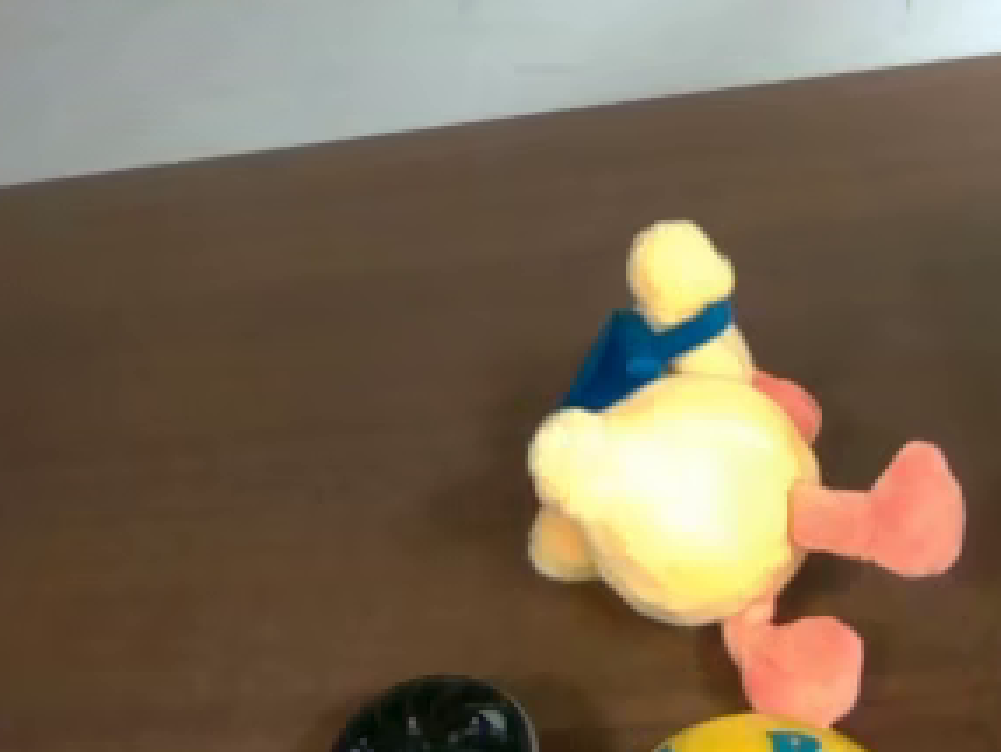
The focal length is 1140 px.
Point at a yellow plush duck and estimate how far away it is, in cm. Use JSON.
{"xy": [691, 508], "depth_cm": 28.4}
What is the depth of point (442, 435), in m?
0.403
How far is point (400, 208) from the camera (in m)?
0.556
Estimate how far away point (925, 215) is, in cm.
47.5
